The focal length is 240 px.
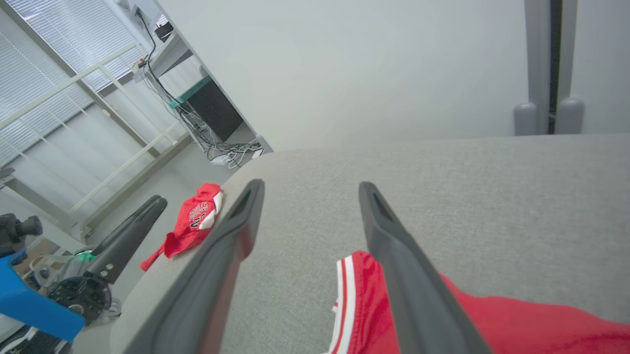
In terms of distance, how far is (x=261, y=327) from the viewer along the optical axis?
0.829 feet

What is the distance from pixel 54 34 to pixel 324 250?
360.5 centimetres

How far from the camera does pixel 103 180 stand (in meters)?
2.84

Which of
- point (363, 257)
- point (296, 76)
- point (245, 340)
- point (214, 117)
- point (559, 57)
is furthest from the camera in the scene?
point (214, 117)

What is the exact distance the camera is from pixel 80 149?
2.65 m

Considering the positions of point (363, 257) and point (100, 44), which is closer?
point (363, 257)

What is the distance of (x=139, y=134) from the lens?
116.16 inches

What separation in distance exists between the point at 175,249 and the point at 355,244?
1.207ft

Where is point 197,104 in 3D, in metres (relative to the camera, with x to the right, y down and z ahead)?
(-0.959, -0.570, 1.979)

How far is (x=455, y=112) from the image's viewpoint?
0.57 meters

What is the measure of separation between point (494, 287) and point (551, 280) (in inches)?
1.47

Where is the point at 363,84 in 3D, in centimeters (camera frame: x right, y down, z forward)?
(13.8, -24.6, 65.9)

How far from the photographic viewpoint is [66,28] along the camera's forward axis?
228.9cm

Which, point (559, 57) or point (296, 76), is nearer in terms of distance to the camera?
point (559, 57)

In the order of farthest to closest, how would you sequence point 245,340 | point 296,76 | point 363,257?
point 296,76 → point 245,340 → point 363,257

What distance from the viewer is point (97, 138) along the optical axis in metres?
2.72

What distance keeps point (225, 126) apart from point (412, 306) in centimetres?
231.9

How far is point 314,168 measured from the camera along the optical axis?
450mm

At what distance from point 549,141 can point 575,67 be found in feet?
0.90

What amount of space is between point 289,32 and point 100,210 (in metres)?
3.44

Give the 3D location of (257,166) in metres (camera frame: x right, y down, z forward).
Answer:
(-0.136, -0.017, 0.583)

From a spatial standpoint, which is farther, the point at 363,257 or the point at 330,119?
the point at 330,119

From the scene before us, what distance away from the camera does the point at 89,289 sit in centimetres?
18.1
